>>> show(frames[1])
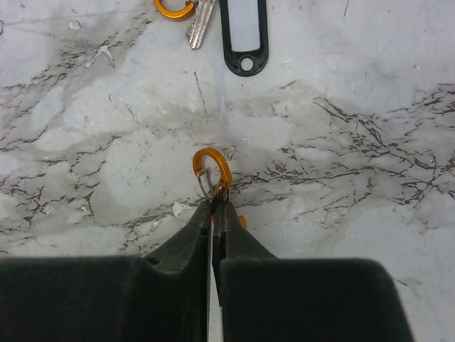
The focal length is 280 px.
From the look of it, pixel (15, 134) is 16 cm from the camera.
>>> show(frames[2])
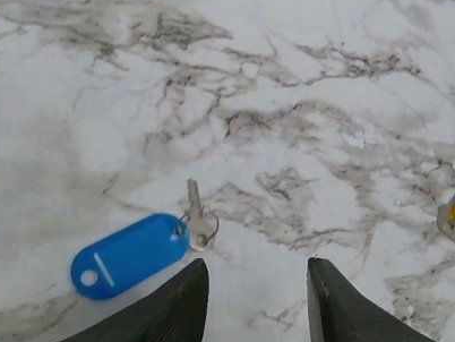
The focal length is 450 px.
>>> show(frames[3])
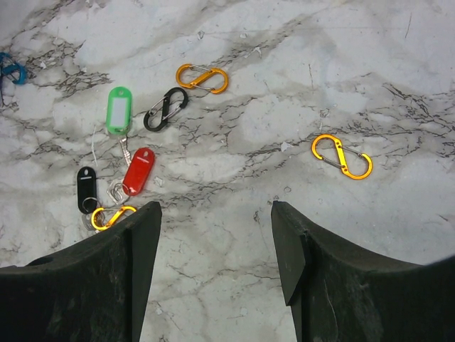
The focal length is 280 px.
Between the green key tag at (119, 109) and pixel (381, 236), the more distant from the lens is the green key tag at (119, 109).
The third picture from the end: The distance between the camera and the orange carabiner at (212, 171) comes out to 15 cm.
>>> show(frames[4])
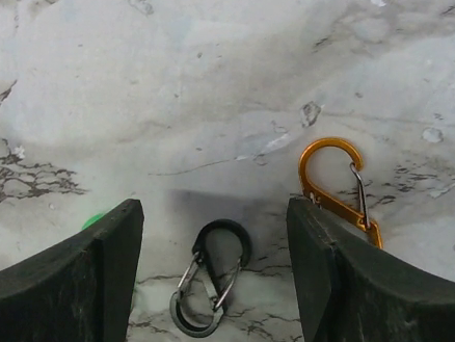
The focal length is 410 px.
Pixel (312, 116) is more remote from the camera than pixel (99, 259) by 5 cm.
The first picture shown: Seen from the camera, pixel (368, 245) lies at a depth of 15 cm.
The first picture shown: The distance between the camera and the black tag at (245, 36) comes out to 14 cm.
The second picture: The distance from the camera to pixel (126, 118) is 20 cm.
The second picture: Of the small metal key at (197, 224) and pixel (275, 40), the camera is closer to the small metal key at (197, 224).
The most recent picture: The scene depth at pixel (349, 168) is 15 cm.
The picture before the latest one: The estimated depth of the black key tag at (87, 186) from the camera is 28 cm.
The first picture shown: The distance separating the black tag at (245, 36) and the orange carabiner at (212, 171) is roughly 7 cm.
